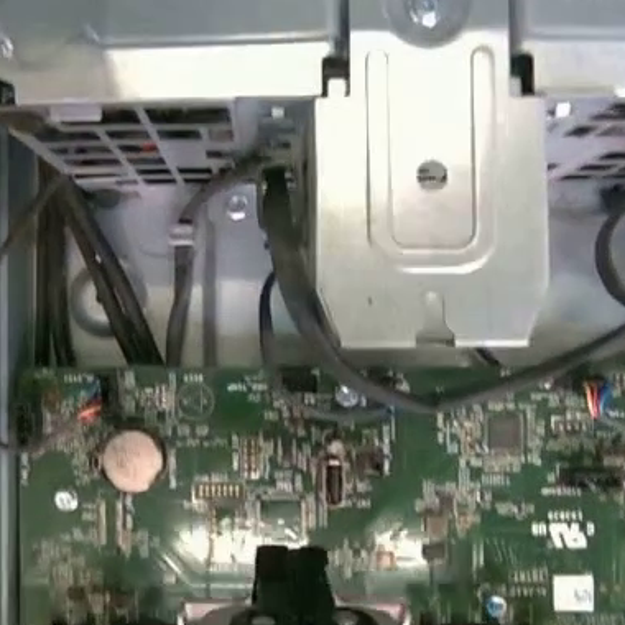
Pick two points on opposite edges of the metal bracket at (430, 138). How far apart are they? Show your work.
Physical span ≈ 4.8 cm
Opposite edges: (314, 138), (543, 138)
Span in the image = 543 − 314 = 229 px
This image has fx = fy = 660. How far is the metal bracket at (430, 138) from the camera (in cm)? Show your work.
Distance = focal length × physical span ÷ span in the image = 660 × 4.8 ÷ 229 = 13.8 cm
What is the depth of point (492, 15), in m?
0.135
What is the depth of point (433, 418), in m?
0.216
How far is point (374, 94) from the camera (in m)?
0.136
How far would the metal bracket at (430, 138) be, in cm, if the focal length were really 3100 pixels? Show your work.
Distance = focal length × physical span ÷ span in the image = 3100 × 4.8 ÷ 229 = 65.0 cm
